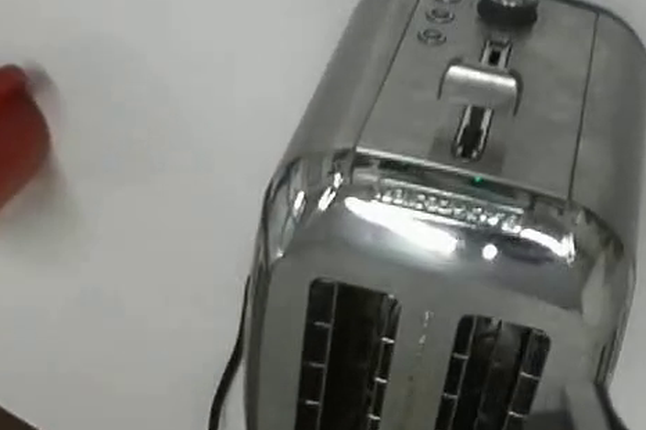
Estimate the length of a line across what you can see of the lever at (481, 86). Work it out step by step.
Actual span: about 3.0 cm
Edges: (441, 79), (517, 93)
Span in the image = sqrt((517 - 441)^2 + (93 - 79)^2) = 77 px
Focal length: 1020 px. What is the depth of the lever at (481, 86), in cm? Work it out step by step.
Depth = focal length * actual span / span in the image = 1020 * 3.0 / 77 = 39.7 cm
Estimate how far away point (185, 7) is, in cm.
52.8
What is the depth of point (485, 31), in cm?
43.2
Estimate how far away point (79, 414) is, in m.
0.749
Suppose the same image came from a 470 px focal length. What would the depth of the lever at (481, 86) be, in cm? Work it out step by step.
Depth = focal length * actual span / span in the image = 470 * 3.0 / 77 = 18.3 cm
